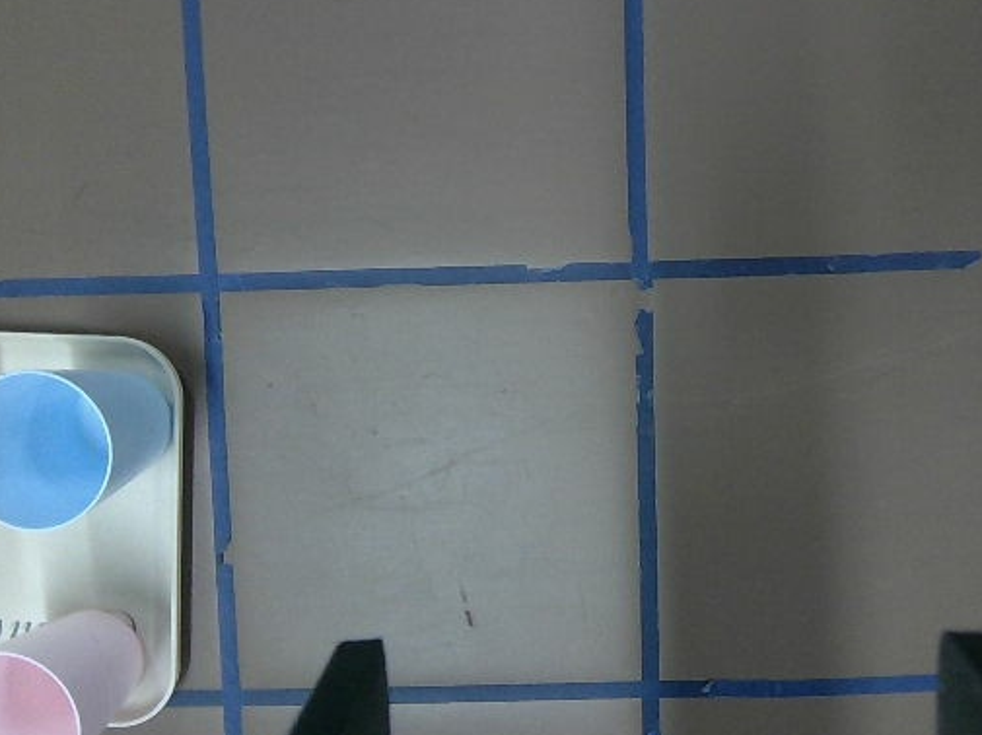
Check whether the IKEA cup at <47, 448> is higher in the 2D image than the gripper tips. Yes
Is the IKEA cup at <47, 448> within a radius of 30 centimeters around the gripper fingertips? No
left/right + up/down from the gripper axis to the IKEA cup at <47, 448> Left 30.1 centimeters, down 4.0 centimeters
